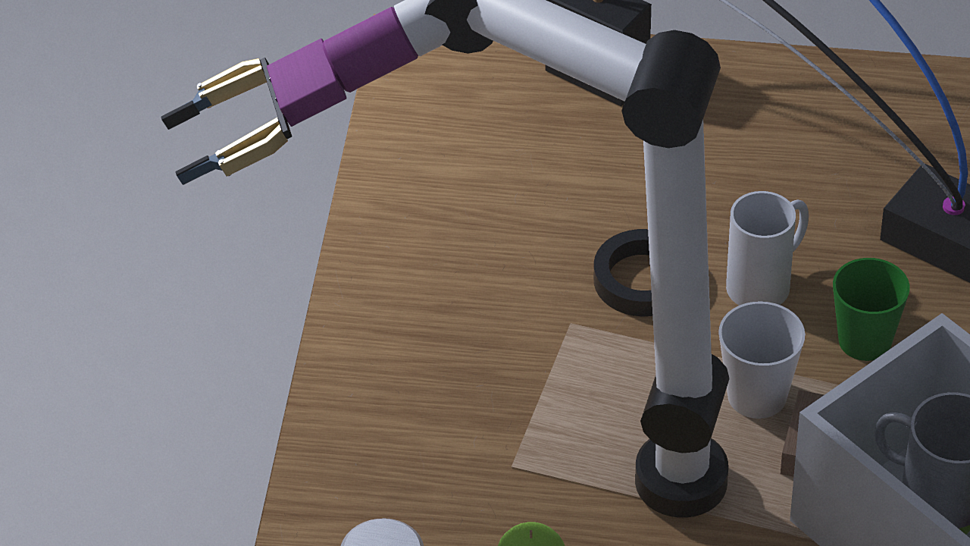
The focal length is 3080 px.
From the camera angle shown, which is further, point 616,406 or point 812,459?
point 616,406

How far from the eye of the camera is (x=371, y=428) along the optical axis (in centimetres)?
323.8

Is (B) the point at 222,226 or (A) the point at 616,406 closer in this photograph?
(A) the point at 616,406

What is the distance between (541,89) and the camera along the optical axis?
358.7 centimetres

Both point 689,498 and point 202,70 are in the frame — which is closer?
point 689,498

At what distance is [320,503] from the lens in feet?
10.40

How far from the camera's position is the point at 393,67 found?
9.841ft

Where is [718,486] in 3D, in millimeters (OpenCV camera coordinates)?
(237, 217, 3133)

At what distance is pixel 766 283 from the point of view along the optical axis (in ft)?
10.87

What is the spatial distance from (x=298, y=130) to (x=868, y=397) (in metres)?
1.89

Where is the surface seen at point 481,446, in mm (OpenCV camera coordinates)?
(-4, 181, 3219)

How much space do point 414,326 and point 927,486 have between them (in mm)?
630

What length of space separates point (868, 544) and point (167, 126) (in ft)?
2.65

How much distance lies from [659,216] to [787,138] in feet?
2.28

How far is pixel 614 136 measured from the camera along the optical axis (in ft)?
11.58

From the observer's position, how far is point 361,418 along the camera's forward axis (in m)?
3.25

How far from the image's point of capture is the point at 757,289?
130.65 inches
